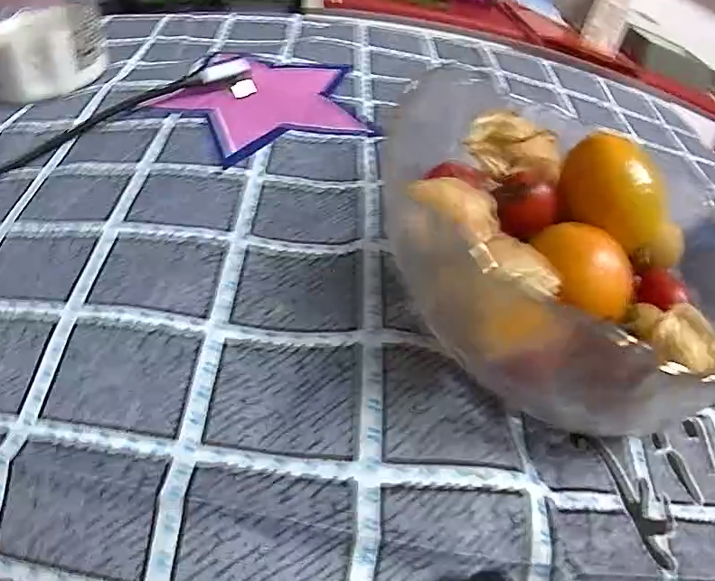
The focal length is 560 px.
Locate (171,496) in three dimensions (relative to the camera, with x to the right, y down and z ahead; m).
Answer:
(-0.041, 0.046, 0.113)

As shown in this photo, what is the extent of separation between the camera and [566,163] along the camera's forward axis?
0.163 meters

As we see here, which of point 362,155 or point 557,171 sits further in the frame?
point 362,155

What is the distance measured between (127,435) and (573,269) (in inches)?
4.81

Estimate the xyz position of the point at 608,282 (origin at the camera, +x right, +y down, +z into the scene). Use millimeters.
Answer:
(69, -5, 141)

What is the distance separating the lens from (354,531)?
0.380 ft

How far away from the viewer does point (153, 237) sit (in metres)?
0.176

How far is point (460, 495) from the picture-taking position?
12.7 cm

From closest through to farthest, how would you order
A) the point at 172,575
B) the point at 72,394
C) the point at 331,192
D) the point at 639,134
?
the point at 172,575 → the point at 72,394 → the point at 331,192 → the point at 639,134

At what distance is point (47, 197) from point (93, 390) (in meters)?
0.099

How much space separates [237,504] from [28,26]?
0.833ft

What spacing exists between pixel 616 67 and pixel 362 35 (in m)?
1.455

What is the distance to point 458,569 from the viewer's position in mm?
113

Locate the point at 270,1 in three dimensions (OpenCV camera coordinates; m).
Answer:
(-0.196, -0.854, 1.453)

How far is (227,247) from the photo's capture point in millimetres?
177

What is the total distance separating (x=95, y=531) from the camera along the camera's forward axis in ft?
0.339

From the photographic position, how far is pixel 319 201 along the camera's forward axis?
204mm

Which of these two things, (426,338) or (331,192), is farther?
(331,192)

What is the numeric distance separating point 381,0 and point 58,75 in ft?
4.827

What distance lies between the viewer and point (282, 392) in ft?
0.458

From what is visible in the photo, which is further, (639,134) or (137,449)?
(639,134)

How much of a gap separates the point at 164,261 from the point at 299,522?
9.4 cm

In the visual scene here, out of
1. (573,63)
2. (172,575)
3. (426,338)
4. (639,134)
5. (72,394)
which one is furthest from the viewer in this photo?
(573,63)
